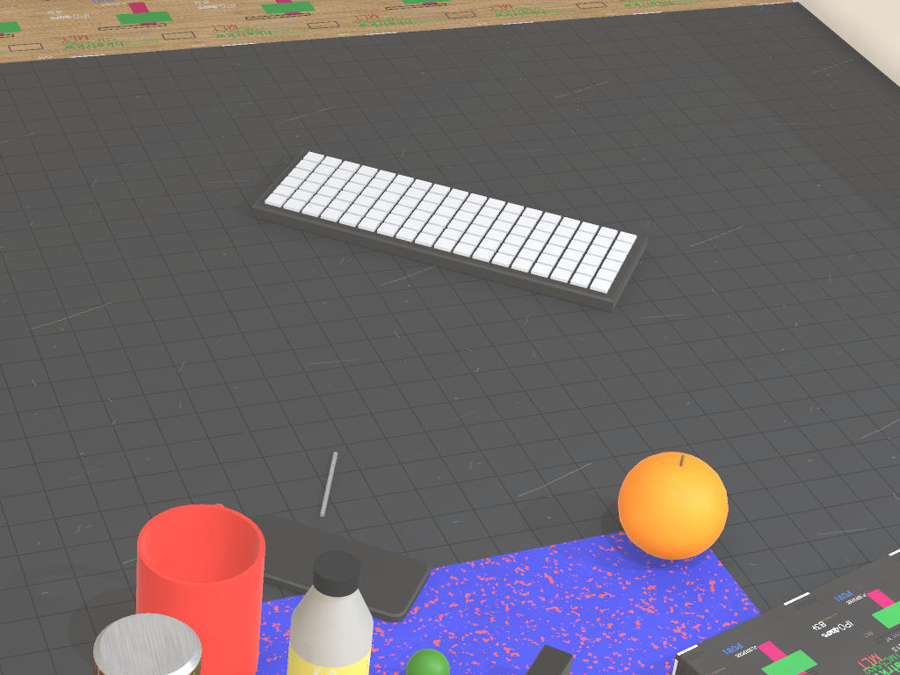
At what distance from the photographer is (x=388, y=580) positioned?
4.828 feet

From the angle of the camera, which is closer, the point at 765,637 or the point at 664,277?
the point at 765,637

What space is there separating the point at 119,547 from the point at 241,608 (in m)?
0.19

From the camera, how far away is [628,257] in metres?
1.88

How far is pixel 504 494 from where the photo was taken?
1.59m

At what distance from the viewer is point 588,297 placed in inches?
71.81

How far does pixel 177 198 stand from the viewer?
1.92 metres

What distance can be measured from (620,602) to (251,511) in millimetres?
290

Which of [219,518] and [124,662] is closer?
[124,662]

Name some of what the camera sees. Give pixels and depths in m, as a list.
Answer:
- bottle (331, 621): 1.257 m
- mug (206, 558): 1.393 m

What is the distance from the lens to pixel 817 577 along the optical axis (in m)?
1.54

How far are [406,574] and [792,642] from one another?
0.28m

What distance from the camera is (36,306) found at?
1741mm

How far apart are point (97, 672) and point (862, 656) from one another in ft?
1.81

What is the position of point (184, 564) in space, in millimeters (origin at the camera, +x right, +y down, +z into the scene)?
(-185, 158, 1393)

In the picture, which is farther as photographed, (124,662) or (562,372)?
(562,372)

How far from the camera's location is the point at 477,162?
2041 mm

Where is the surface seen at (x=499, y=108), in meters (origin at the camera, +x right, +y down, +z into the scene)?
(0.053, -0.246, 2.146)
